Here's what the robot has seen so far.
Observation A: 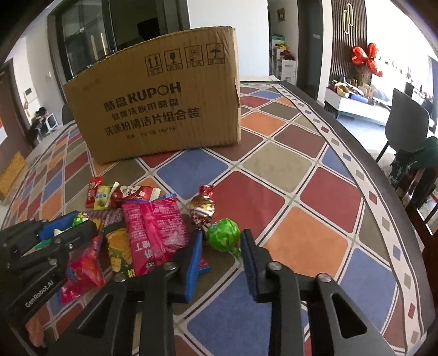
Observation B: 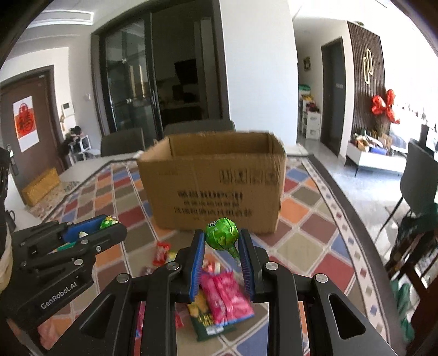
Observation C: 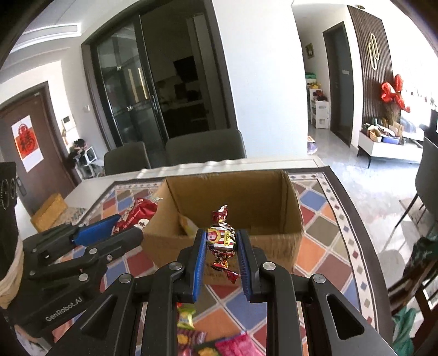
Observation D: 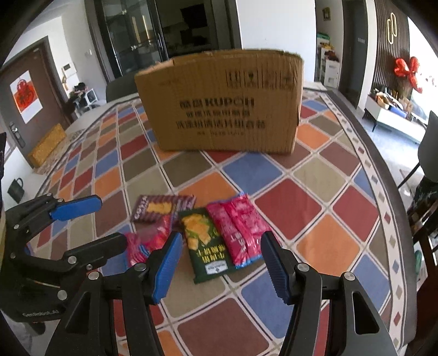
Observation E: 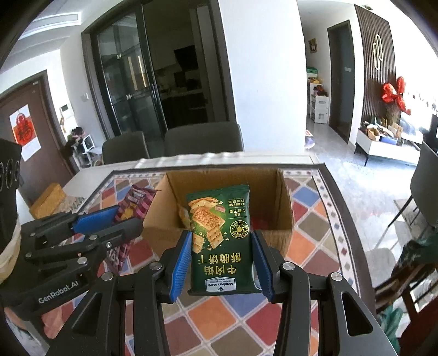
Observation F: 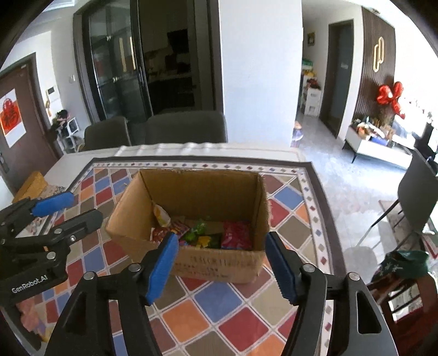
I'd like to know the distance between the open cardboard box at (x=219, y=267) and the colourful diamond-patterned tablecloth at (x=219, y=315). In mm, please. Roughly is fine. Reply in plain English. Approximately 122 millimeters.
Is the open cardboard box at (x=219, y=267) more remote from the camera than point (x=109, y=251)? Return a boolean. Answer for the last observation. False
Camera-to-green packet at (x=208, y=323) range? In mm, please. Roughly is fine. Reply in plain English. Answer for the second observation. Somewhere near 155 millimeters.
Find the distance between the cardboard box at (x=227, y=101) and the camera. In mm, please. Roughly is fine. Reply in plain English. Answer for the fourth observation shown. Approximately 198 millimeters.
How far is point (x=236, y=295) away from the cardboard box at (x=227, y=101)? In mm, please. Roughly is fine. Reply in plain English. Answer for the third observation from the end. Approximately 225 millimeters.
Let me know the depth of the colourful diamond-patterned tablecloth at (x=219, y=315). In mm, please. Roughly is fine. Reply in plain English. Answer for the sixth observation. It's 239 millimeters away.
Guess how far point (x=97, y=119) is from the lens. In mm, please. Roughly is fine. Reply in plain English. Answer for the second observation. It's about 1500 millimeters away.
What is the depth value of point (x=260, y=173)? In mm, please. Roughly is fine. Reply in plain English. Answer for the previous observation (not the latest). I'd estimate 306 millimeters.
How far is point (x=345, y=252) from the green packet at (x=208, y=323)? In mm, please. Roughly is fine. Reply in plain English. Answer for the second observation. Around 253 millimeters.
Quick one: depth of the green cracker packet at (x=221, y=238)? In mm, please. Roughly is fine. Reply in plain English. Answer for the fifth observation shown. The camera is 114 millimeters from the green cracker packet at (x=221, y=238).
